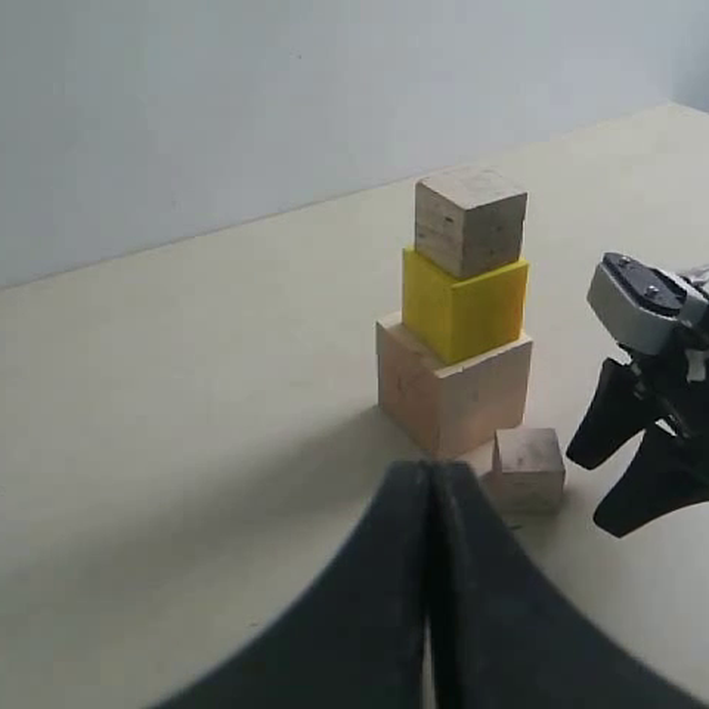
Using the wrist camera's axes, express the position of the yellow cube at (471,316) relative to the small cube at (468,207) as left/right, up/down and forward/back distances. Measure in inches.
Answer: 0.2 inches right; 2.5 inches down; 1.7 inches forward.
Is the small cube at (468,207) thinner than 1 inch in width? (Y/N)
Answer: N.
